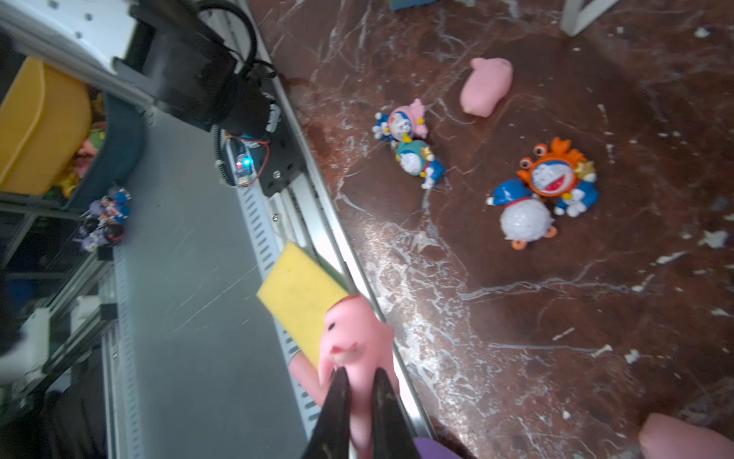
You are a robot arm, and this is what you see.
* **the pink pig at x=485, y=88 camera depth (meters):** 0.208
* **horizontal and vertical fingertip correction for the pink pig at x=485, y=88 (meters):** 0.106 right; 0.090 up
